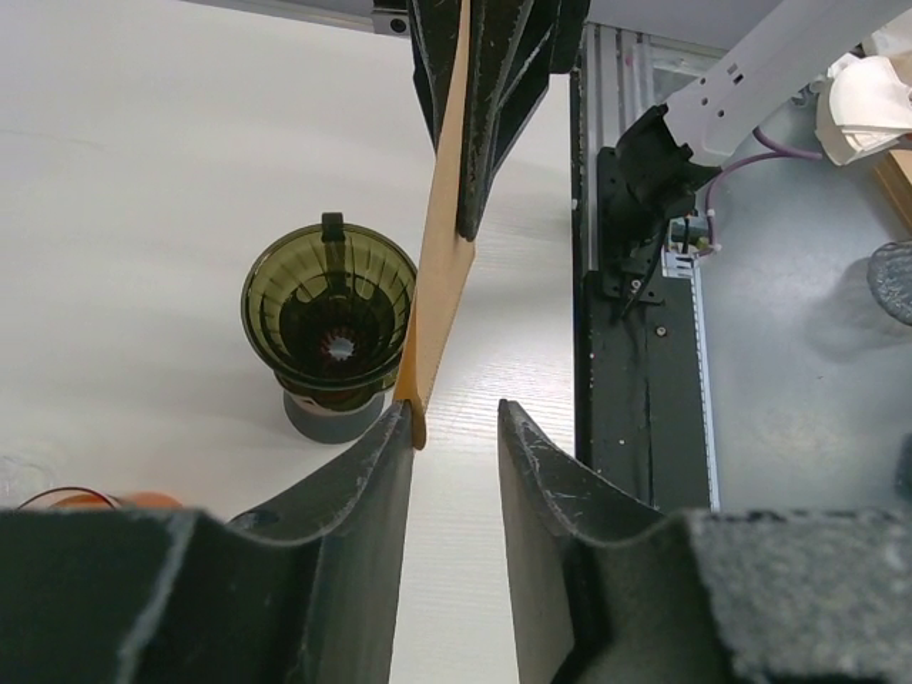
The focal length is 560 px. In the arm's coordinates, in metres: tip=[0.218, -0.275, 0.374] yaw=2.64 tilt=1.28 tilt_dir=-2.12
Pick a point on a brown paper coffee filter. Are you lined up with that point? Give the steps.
Brown paper coffee filter: at (448, 255)
Spot straight below the gripper: (406, 527)
Error right in the image ≈ -0.001 m
Error up in the image ≈ 0.050 m
Image right, in the arm's axes = (cos(yaw), sin(yaw)) = (cos(2.64), sin(2.64)) = (-0.877, 0.481)
Image up, in the arm's axes = (-sin(yaw), cos(yaw)) = (-0.481, -0.877)
Move = error right · image right + error up · image up = -0.001 · (-0.877, 0.481) + 0.050 · (-0.481, -0.877) = (-0.023, -0.044) m
New position = tip + move = (0.218, -0.275) + (-0.023, -0.044) = (0.195, -0.319) m
Distance to move = √((-0.023)² + (-0.044)²) = 0.050 m
Lined up (within 0.02 m)? 0.050 ≥ 0.02, so no
